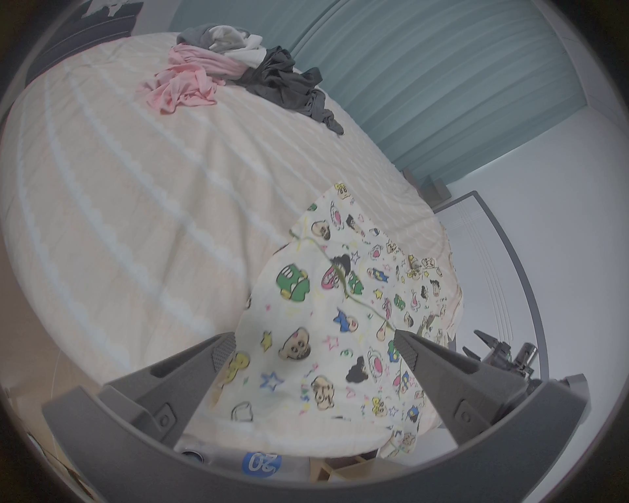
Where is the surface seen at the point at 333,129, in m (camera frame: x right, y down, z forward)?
(0.075, -0.469, 0.561)

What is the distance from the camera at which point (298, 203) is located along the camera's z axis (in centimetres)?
29.1

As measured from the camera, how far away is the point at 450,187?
122.9cm

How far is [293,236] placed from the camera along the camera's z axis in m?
0.254

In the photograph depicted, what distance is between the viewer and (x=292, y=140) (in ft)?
1.199

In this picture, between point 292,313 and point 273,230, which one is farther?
point 273,230

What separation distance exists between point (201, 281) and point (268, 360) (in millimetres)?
113

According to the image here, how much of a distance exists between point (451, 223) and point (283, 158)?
1283 mm

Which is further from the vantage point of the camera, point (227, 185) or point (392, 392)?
point (392, 392)

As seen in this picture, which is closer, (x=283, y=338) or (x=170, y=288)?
(x=170, y=288)

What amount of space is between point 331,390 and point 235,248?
0.232 meters

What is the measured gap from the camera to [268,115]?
0.348 metres

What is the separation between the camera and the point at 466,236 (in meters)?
0.867

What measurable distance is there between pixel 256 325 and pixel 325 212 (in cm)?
24.0

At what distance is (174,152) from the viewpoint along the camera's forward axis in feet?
0.574

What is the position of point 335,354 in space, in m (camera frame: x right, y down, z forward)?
(0.031, 0.145, 0.216)

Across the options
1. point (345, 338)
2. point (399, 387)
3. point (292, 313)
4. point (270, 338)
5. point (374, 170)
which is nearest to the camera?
point (270, 338)

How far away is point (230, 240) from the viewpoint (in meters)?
0.193

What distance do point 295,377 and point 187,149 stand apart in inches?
13.61

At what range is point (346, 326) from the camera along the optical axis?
243 mm

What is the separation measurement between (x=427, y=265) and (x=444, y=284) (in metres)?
0.099

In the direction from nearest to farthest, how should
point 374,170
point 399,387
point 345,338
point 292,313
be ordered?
point 292,313 < point 345,338 < point 399,387 < point 374,170

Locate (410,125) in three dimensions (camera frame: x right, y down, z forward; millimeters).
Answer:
(770, -999, 1034)
